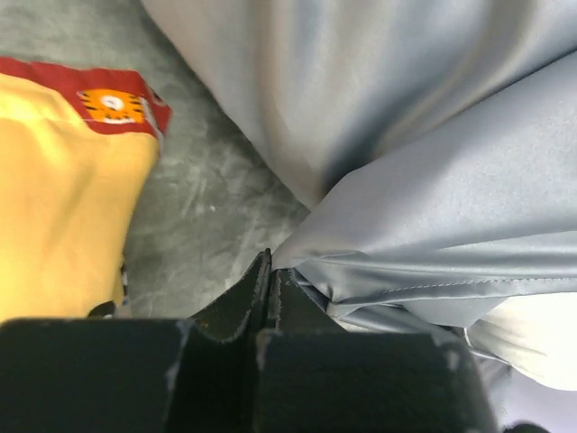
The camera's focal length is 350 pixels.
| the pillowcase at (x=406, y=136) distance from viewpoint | 14 cm |
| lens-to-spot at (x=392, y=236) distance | 12 cm |
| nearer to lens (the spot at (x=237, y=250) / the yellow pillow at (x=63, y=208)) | the yellow pillow at (x=63, y=208) |
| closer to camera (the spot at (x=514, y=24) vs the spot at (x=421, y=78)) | the spot at (x=514, y=24) |
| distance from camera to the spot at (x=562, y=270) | 13 cm |
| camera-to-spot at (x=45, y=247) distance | 12 cm |
